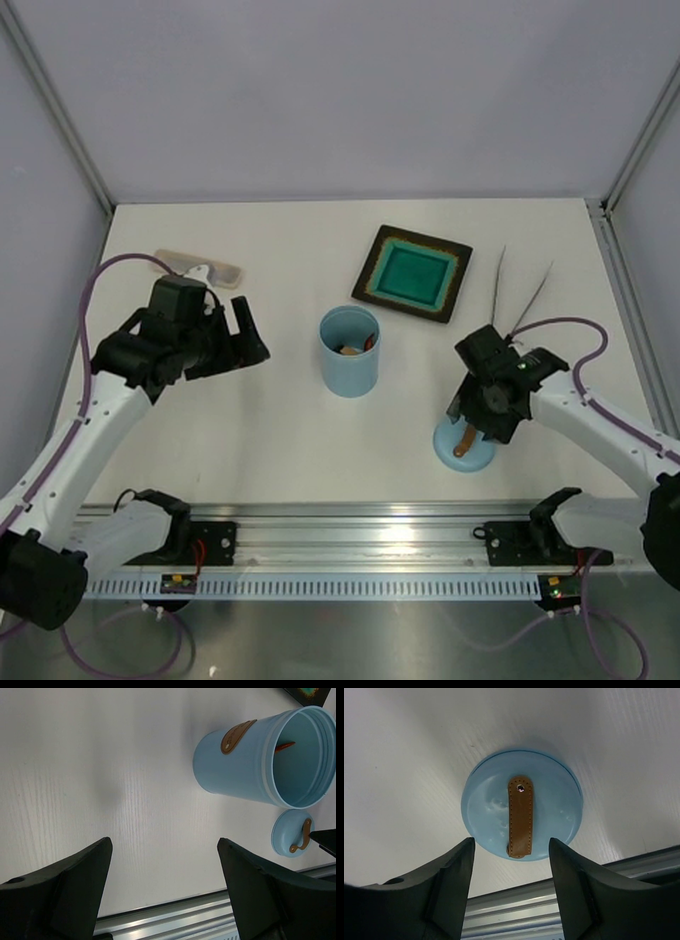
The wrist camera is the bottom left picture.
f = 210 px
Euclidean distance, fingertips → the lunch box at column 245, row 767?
141 millimeters
